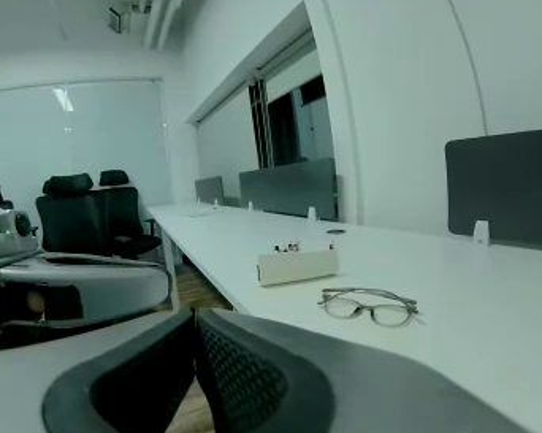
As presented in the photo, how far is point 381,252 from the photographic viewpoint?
0.629 meters

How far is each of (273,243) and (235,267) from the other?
8.72 inches

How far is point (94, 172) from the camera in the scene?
7.017 ft

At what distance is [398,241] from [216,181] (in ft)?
5.337

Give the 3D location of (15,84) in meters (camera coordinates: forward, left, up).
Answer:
(1.430, 2.786, 1.487)

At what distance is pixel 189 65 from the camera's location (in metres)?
2.364

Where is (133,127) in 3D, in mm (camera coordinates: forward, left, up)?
(2334, 1549, 1035)

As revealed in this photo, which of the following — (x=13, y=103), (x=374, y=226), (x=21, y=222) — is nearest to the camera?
(x=21, y=222)

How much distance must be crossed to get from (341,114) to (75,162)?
264.1cm

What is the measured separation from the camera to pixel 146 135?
2.436 m

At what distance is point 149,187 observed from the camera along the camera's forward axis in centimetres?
254.0

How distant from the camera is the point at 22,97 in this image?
4.994 ft

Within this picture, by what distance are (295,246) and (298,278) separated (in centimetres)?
22.4

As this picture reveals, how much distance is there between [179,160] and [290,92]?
5.772ft

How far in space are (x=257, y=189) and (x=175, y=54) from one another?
7.848 feet

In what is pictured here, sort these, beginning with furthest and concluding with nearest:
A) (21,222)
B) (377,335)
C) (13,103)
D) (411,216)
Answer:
(13,103) → (411,216) → (377,335) → (21,222)

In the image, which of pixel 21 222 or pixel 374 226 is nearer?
pixel 21 222

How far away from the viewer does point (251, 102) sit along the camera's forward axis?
1.767 meters

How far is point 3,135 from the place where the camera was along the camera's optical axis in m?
1.465

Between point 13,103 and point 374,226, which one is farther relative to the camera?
point 13,103

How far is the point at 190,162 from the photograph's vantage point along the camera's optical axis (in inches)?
110.01

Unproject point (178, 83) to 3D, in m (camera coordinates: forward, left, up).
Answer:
(2.558, 1.084, 1.679)

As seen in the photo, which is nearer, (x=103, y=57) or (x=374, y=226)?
(x=374, y=226)
